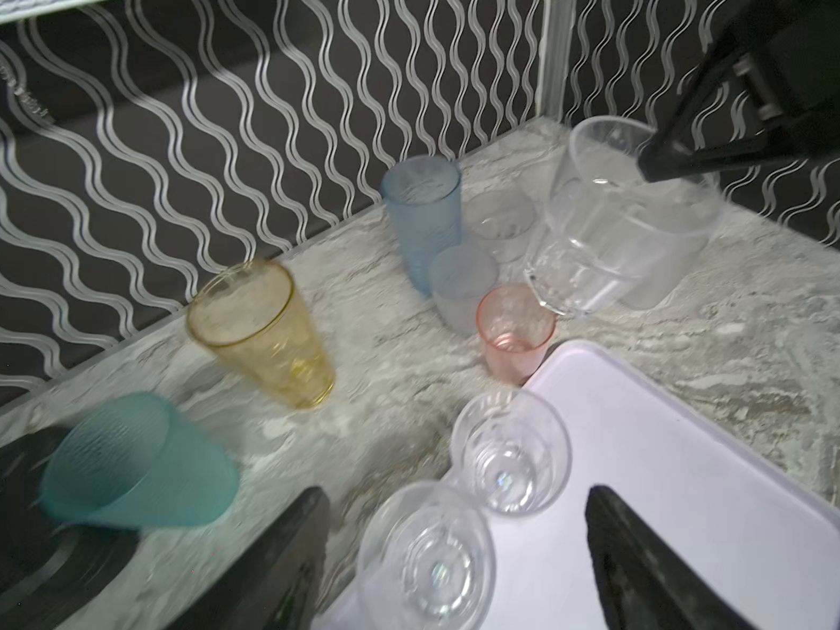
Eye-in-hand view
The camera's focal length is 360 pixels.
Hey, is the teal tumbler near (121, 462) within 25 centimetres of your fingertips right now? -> No.
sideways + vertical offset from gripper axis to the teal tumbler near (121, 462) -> 26.5 centimetres left / 14.4 centimetres down.
